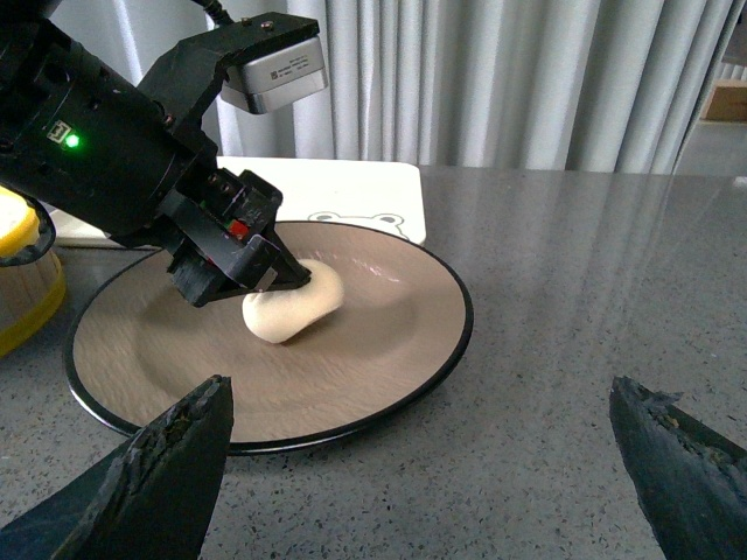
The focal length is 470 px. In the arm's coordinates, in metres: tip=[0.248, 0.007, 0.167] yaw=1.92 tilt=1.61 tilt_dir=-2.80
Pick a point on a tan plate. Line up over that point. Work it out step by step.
Tan plate: at (144, 347)
Going straight down, the gripper lands: below the image
Error right in the image ≈ -0.136 m
Error up in the image ≈ 0.130 m
Image right, in the arm's axes = (cos(yaw), sin(yaw)) = (cos(1.92), sin(1.92)) = (-0.342, 0.940)
Image up, in the arm's axes = (-sin(yaw), cos(yaw)) = (-0.940, -0.342)
Move = error right × image right + error up × image up = -0.136 × (-0.342, 0.940) + 0.130 × (-0.940, -0.342) = (-0.076, -0.172) m
Target = tip + move = (0.248, 0.007) + (-0.076, -0.172) = (0.172, -0.165) m
Length of the move = √((-0.076)² + (-0.172)²) = 0.188 m
Lined up already (within 0.02 m)? 0.188 ≥ 0.02, so no
